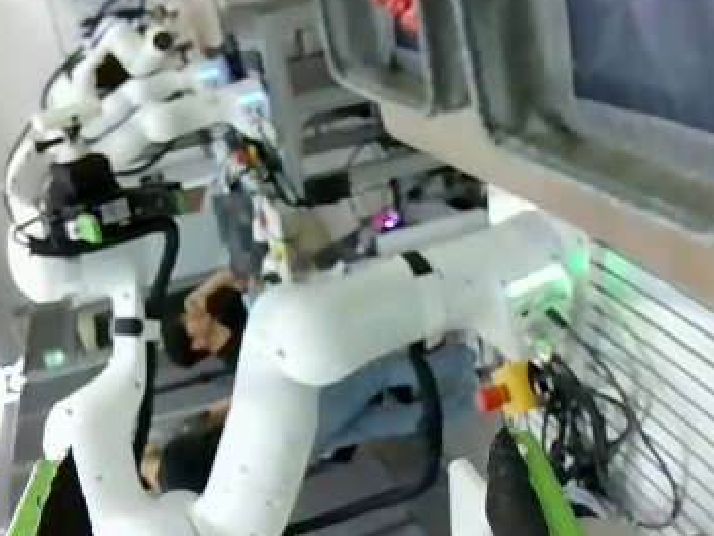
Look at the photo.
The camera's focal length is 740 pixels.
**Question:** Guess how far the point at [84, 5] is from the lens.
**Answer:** The point at [84, 5] sits about 5739 mm away.

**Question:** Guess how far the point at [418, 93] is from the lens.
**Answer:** The point at [418, 93] sits about 755 mm away.

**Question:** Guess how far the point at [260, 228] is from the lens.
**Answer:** The point at [260, 228] sits about 2491 mm away.

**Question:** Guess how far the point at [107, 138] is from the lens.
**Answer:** The point at [107, 138] sits about 2207 mm away.

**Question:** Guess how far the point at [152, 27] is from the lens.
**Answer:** The point at [152, 27] sits about 2174 mm away.

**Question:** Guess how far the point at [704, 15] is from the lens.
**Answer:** The point at [704, 15] sits about 415 mm away.

